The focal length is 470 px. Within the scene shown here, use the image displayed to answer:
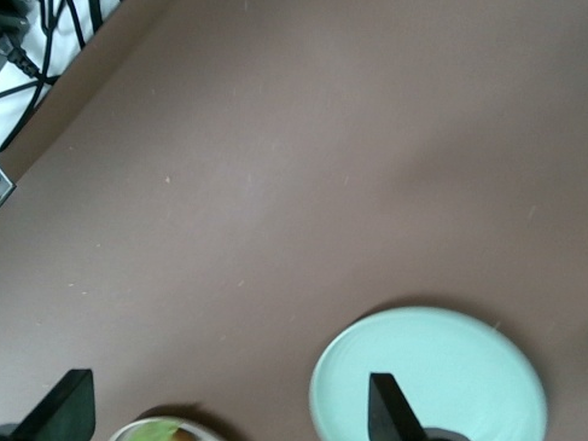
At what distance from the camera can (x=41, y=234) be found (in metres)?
0.51

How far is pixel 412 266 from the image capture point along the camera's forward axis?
419 millimetres

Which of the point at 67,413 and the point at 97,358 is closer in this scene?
the point at 67,413

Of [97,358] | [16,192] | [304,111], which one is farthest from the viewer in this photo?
[97,358]

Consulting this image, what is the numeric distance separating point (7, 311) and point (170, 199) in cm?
28.4

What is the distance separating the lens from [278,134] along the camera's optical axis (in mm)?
416

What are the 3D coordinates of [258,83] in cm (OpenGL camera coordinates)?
(-3.1, 12.0, -40.8)

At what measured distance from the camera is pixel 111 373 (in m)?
0.54

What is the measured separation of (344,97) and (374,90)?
2.5 centimetres

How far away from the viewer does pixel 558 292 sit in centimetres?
39.6

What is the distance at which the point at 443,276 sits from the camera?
16.35 inches

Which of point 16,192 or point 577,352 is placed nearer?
point 577,352

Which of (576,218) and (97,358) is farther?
(97,358)

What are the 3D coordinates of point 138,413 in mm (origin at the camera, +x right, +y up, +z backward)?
(-186, -230, -548)

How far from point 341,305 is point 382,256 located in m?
0.06

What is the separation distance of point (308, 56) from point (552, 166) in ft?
0.70

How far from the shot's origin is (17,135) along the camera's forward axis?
0.48 m

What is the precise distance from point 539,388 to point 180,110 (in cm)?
39.3

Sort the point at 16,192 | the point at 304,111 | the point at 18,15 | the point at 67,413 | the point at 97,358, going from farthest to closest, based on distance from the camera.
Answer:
1. the point at 97,358
2. the point at 16,192
3. the point at 18,15
4. the point at 304,111
5. the point at 67,413

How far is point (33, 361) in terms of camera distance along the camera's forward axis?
571 mm

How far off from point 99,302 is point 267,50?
33.3 centimetres

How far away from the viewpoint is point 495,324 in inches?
16.36

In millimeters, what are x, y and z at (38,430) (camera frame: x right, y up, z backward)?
(-63, -51, -111)
